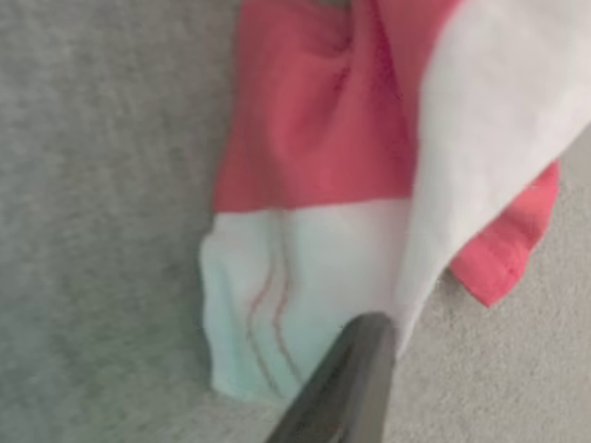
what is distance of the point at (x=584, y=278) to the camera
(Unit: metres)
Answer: 0.293 metres
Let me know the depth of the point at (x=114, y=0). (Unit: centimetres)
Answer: 11.2 centimetres
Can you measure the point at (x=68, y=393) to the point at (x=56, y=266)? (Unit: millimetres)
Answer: 17 millimetres
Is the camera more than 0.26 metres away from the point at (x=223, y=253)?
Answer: no
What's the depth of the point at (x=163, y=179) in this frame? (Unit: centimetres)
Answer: 11.9 centimetres
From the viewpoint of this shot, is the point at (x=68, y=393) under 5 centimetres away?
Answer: no
